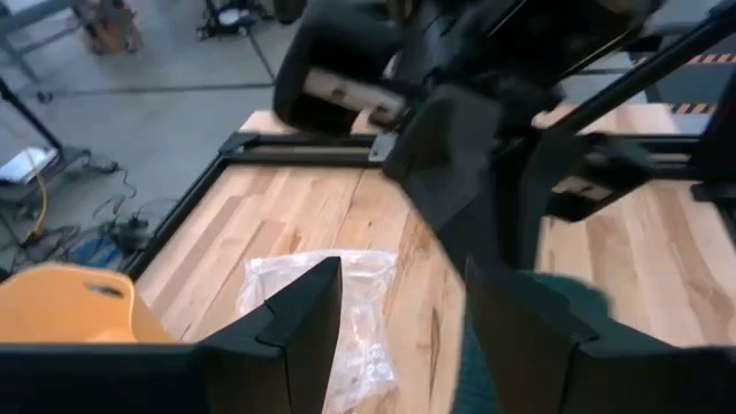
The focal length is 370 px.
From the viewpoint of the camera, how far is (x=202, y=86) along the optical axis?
10.402 ft

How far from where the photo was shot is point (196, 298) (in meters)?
0.484

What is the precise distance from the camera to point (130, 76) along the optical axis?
11.903ft

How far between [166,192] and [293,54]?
2357 millimetres

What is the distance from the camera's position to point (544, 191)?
156 millimetres

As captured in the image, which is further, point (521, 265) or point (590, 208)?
point (590, 208)

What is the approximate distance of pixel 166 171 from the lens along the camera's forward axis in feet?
7.702

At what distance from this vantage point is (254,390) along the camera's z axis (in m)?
0.045

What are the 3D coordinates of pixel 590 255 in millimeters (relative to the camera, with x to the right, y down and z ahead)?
(253, 52, 426)

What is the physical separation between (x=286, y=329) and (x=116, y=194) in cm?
267.8

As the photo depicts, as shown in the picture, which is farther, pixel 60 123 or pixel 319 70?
pixel 60 123

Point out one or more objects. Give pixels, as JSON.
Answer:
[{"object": "green roll", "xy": [585, 301]}]

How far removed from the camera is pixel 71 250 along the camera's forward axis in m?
1.972

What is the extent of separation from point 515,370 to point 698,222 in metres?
0.502

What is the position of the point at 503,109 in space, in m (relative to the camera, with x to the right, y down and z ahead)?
(0.058, -0.044, 0.163)

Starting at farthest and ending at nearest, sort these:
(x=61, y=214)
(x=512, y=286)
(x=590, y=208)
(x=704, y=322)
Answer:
(x=61, y=214) → (x=704, y=322) → (x=590, y=208) → (x=512, y=286)

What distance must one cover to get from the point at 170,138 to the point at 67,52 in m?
2.209

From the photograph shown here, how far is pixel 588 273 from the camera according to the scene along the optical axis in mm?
411
